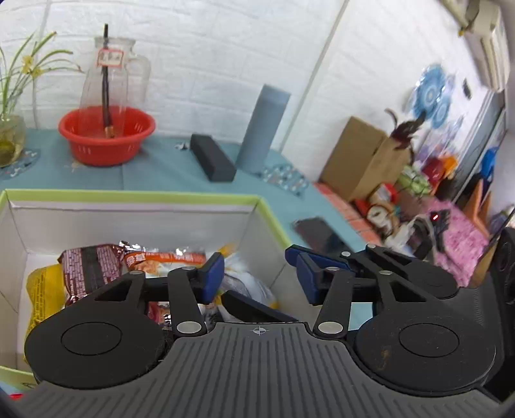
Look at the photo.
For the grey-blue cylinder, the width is 5.8 centimetres.
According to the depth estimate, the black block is 42.2 centimetres from the camera.
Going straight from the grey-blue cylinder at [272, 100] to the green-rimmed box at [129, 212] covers 34.0 centimetres.
